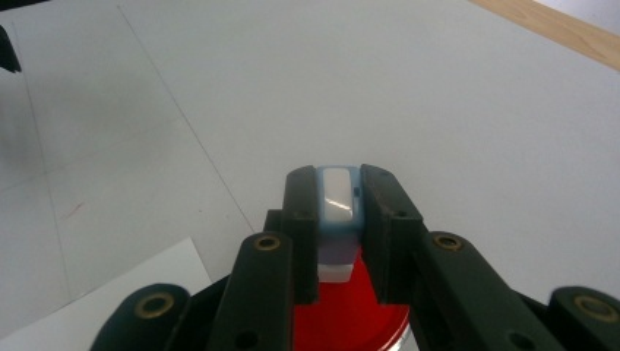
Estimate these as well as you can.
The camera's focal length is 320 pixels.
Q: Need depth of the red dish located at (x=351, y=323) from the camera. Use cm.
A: 13.4 cm from the camera.
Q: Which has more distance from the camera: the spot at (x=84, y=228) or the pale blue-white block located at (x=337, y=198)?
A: The spot at (x=84, y=228) is further.
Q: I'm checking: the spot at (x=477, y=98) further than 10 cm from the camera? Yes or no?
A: Yes
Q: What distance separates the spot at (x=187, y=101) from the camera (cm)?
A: Depth: 23.7 cm.
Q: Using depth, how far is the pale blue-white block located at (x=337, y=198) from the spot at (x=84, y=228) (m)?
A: They're about 0.160 m apart.
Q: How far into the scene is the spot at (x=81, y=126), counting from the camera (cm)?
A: Close to 22.4 cm.
